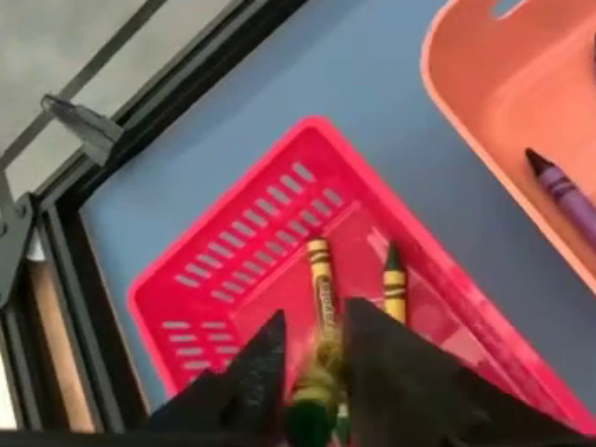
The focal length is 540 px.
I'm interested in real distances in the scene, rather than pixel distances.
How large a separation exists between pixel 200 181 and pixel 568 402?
8.31 inches

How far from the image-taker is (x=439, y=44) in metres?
0.197

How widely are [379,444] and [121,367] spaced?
23.9cm

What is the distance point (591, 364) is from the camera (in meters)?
0.202

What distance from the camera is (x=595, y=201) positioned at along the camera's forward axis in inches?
8.31

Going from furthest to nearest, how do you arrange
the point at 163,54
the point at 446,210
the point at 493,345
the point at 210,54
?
1. the point at 163,54
2. the point at 210,54
3. the point at 446,210
4. the point at 493,345

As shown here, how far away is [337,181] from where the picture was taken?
237 millimetres

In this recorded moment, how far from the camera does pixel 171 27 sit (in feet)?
5.171

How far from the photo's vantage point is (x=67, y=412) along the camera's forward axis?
0.302 m

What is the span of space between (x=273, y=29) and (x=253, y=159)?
7.7cm

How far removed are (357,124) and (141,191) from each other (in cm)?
13.8

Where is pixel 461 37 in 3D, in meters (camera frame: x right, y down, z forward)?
(0.058, -0.067, 0.203)

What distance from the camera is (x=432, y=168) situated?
24.6 cm

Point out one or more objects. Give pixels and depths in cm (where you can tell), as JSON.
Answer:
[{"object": "yellow-green crayon", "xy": [313, 402]}, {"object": "red tray", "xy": [262, 287], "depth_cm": 26.3}, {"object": "orange tray", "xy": [580, 143], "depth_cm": 21.8}, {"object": "gold-brown crayon", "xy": [318, 287], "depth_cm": 24.6}]

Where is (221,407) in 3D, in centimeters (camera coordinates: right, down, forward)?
(-0.9, 2.1, 6.2)

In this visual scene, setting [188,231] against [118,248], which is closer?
[188,231]

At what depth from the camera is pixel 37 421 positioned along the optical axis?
292 millimetres

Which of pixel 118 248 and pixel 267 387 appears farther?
pixel 118 248
